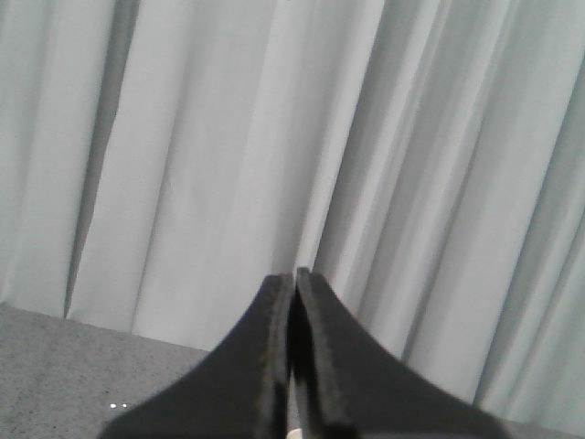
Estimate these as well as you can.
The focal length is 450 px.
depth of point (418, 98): 68.6 centimeters
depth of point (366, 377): 6.8 centimeters
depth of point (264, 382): 6.7 centimeters
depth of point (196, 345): 66.0 centimeters
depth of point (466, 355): 71.4 centimeters
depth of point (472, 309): 71.4 centimeters
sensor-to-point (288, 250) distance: 68.5 centimeters
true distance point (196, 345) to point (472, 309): 42.9 centimeters
